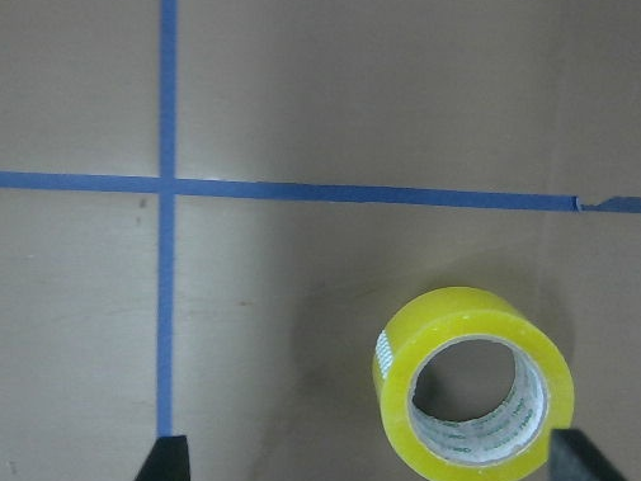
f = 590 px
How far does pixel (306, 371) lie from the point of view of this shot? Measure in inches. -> 15.2
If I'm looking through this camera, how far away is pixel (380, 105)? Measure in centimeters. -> 35.4
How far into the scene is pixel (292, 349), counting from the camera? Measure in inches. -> 15.1
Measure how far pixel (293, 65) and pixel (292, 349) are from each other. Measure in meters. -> 0.179
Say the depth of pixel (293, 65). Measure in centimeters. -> 34.9
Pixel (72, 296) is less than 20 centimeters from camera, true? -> No
